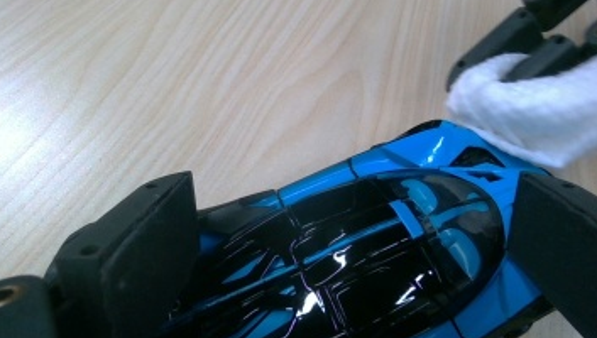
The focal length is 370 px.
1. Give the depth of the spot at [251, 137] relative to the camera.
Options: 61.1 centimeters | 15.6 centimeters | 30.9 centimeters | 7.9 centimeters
15.6 centimeters
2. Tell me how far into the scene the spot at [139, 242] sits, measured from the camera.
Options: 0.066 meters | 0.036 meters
0.066 meters
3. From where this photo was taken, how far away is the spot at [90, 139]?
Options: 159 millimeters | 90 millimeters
159 millimeters
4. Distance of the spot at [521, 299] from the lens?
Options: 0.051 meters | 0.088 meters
0.088 meters
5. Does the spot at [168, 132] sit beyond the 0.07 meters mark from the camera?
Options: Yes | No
Yes
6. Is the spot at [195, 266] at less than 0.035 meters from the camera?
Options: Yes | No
No
